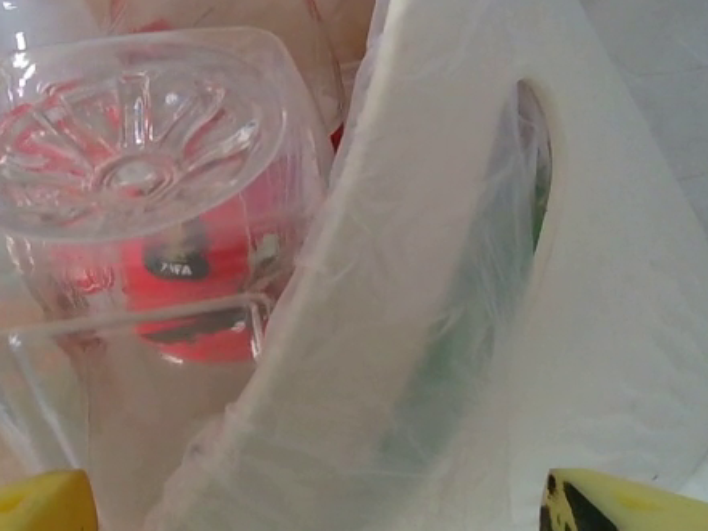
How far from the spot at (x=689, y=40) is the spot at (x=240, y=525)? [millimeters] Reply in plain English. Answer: That's roughly 381 mm.
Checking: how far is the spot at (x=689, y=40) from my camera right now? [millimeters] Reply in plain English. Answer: I'd estimate 363 mm.
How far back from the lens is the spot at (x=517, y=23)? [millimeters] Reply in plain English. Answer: 100 mm, roughly.
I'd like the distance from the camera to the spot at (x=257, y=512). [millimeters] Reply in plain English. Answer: Roughly 81 mm.
